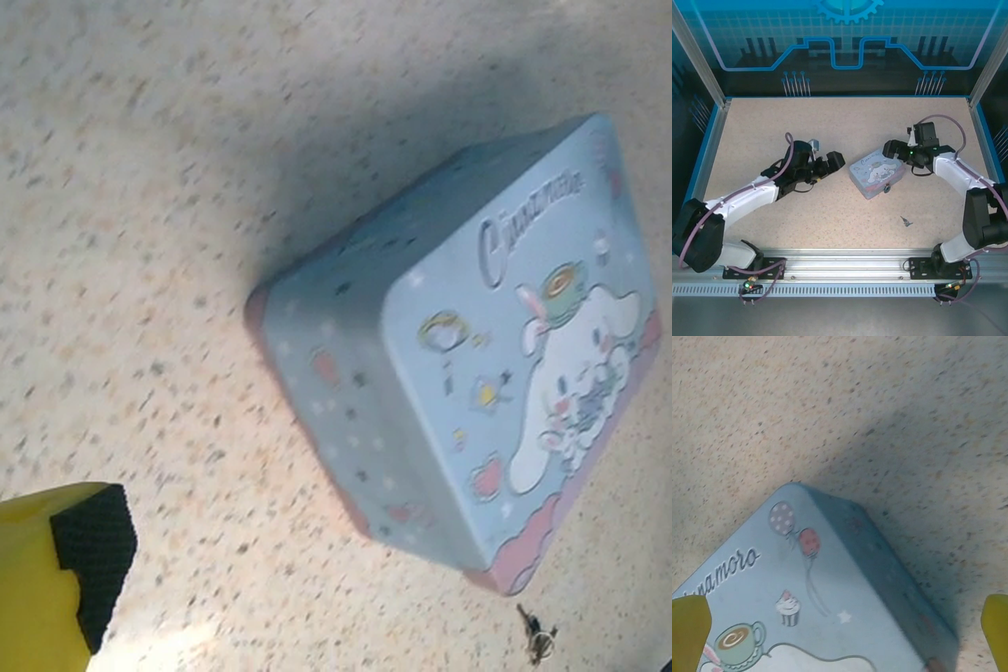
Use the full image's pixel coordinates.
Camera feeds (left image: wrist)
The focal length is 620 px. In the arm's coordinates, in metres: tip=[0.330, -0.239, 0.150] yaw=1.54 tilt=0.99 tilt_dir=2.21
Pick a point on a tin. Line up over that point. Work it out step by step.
Tin: at (470, 357)
Where the gripper would land: (80, 428)
Offset right in the image ≈ 0.090 m
Offset up in the image ≈ 0.021 m
Image right, in the arm's axes = (cos(yaw), sin(yaw)) = (cos(1.54), sin(1.54)) = (0.031, 1.000)
Image up, in the arm's axes = (-sin(yaw), cos(yaw)) = (-1.000, 0.031)
Move = offset right · image right + offset up · image up = 0.090 · (0.031, 1.000) + 0.021 · (-1.000, 0.031) = (-0.018, 0.091) m
Target = tip + move = (0.330, -0.239) + (-0.018, 0.091) = (0.312, -0.148) m
Distance to move = √((-0.018)² + 0.091²) = 0.093 m
Already lined up (within 0.02 m)? 0.093 ≥ 0.02, so no
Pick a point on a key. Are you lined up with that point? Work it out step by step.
Key: at (536, 636)
Where the gripper would land: (80, 428)
Offset right in the image ≈ 0.254 m
Offset up in the image ≈ -0.148 m
Image right, in the arm's axes = (cos(yaw), sin(yaw)) = (cos(1.54), sin(1.54)) = (0.031, 1.000)
Image up, in the arm's axes = (-sin(yaw), cos(yaw)) = (-1.000, 0.031)
Move = offset right · image right + offset up · image up = 0.254 · (0.031, 1.000) + (-0.148) · (-1.000, 0.031) = (0.156, 0.249) m
Target = tip + move = (0.330, -0.239) + (0.156, 0.249) = (0.486, 0.010) m
Distance to move = √(0.156² + 0.249²) = 0.294 m
Lined up (within 0.02 m)? 0.294 ≥ 0.02, so no
